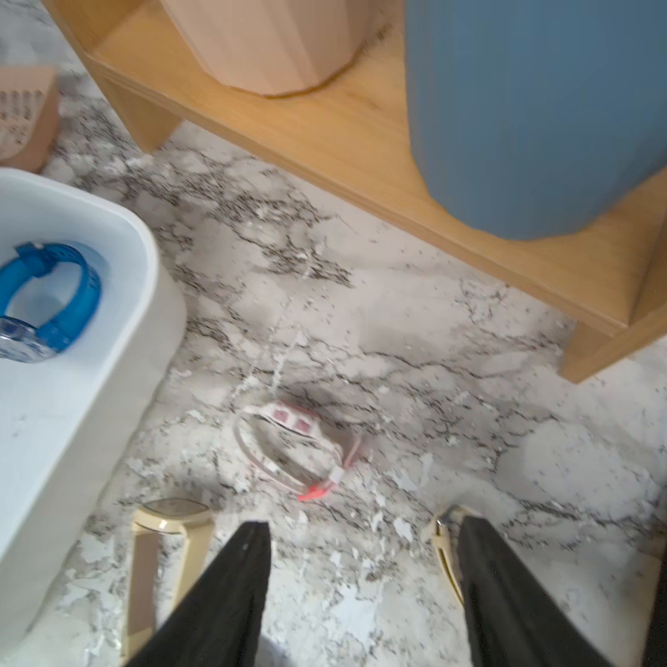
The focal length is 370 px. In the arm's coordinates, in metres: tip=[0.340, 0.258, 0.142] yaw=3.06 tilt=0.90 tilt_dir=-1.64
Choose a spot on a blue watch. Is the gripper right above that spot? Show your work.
Blue watch: pixel (18, 341)
Spot straight below the gripper: (356, 529)
Offset right in the picture ≈ -0.197 m
Offset up in the picture ≈ 0.091 m
Picture right, in the arm's axes = (cos(yaw), sin(yaw)) = (cos(3.06), sin(3.06)) = (-0.997, 0.082)
Picture up, in the arm's axes = (-sin(yaw), cos(yaw)) = (-0.082, -0.997)
Move = offset right × picture right + offset up × picture up = -0.197 × (-0.997, 0.082) + 0.091 × (-0.082, -0.997) = (0.189, -0.107) m
Target = tip + move = (0.340, 0.258) + (0.189, -0.107) = (0.529, 0.151) m
Distance to move = √(0.189² + (-0.107)²) = 0.217 m
Lined up (within 0.02 m)? 0.217 ≥ 0.02, so no
